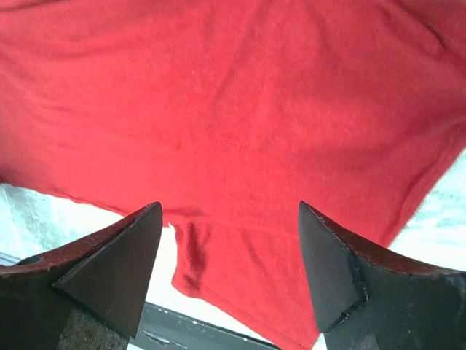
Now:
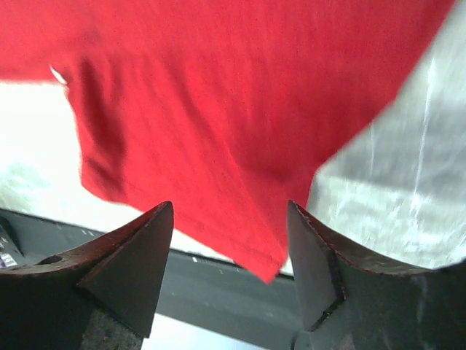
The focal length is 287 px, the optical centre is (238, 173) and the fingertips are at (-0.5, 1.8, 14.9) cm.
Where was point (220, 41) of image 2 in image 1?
[278, 229]
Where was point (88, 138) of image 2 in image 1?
[185, 262]
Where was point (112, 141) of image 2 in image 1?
[199, 264]
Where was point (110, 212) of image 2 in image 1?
[194, 305]
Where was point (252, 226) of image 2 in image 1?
[288, 323]
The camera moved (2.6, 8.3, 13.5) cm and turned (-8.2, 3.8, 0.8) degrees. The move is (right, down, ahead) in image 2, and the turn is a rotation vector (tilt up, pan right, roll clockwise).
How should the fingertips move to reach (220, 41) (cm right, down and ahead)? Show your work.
In image 1: (278, 229)
Lens distortion: small
Corrected for the turn = (278, 229) rotated by (8.2, -3.8, -0.8) degrees = (259, 187)
Parallax in y = 187 - 41 = 146 px
Pixels from centre = 187 - 173 = 14 px
Depth = (focal length * move down - pixels from centre * move ahead) / parallax = (287 * 8.3 - 14 * 13.5) / 146 = (2382.1 - 189) / 146 = 2193.1 / 146 = 15.0 cm
Right of the camera = (x - centre x) * depth / focal length = (220 - 238) * 15.0 / 287 = -0.9 cm
Down from the camera = (y - centre y) * depth / focal length = (41 - 173) * 15.0 / 287 = -6.9 cm
Offset = (right, down, depth) - fingertips = (-0.9, -6.9, 15.0) - (-0.5, 1.8, 14.9) = (-0.4, -8.7, 0.1) cm
Between the fingers? no
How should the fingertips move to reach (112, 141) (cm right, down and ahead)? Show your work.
In image 1: (199, 264)
Lens distortion: small
Corrected for the turn = (199, 264) rotated by (8.2, -3.8, -0.8) degrees = (182, 222)
Parallax in y = 222 - 141 = 81 px
Pixels from centre = 222 - 173 = 49 px
Depth = (focal length * move down - pixels from centre * move ahead) / parallax = (287 * 8.3 - 49 * 13.5) / 81 = (2382.1 - 661.5) / 81 = 1720.6 / 81 = 21.2 cm
Right of the camera = (x - centre x) * depth / focal length = (112 - 238) * 21.2 / 287 = -9.3 cm
Down from the camera = (y - centre y) * depth / focal length = (141 - 173) * 21.2 / 287 = -2.4 cm
Offset = (right, down, depth) - fingertips = (-9.3, -2.4, 21.2) - (-0.5, 1.8, 14.9) = (-8.8, -4.2, 6.3) cm
Between the fingers? no
